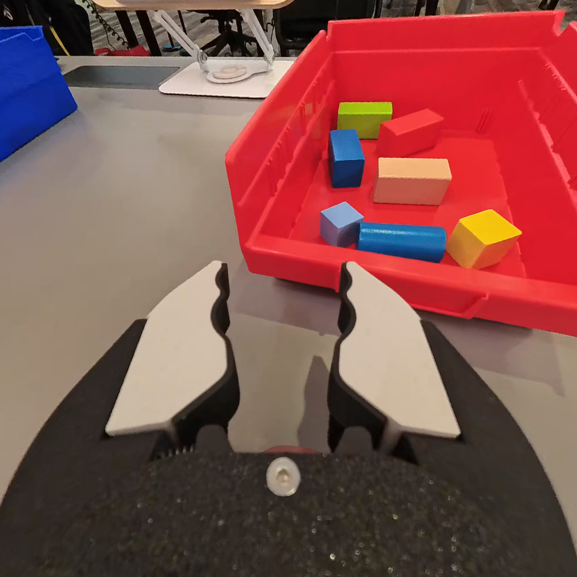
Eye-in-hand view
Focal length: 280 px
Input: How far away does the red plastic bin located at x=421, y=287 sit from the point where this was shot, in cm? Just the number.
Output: 15.6
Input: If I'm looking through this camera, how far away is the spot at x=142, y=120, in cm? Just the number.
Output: 42.2
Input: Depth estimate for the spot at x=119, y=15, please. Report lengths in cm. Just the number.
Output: 229.1
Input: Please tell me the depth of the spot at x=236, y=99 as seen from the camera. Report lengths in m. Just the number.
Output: 0.446
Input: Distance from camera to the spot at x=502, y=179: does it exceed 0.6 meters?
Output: No
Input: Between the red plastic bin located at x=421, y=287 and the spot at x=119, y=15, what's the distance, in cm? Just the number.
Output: 347.4
